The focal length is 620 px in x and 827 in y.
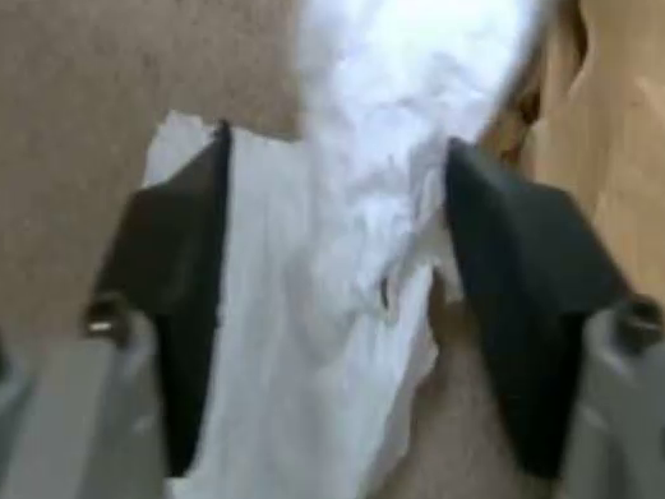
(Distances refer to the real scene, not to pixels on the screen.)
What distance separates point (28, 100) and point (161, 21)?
0.168ft

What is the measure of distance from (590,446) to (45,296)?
0.162 metres

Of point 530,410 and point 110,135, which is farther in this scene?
point 110,135

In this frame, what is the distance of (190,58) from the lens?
0.217m

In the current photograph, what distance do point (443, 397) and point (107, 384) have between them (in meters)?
0.129

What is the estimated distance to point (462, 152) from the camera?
0.423 feet

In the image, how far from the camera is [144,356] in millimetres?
86

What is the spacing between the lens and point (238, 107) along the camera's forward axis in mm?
211

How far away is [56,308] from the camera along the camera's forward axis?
19.0cm

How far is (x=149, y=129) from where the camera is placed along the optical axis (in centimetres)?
20.9

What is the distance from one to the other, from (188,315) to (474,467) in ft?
0.384

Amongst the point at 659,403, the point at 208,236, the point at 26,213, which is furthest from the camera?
the point at 26,213

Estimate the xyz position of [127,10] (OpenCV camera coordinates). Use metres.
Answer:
(-0.076, -0.066, 0.222)

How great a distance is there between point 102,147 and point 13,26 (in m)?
0.055

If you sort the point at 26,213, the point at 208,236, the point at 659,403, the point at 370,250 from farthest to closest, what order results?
the point at 26,213 > the point at 370,250 > the point at 208,236 > the point at 659,403

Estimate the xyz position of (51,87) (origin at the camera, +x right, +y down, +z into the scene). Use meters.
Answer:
(-0.100, -0.043, 0.212)

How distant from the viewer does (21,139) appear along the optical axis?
0.207m

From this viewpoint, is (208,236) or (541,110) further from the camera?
(541,110)

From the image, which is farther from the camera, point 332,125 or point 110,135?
point 110,135

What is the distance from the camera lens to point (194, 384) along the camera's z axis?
0.313ft

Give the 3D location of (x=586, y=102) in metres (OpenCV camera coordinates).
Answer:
(0.075, -0.033, 0.187)

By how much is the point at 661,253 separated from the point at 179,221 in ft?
0.454

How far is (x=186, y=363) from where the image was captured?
94 mm
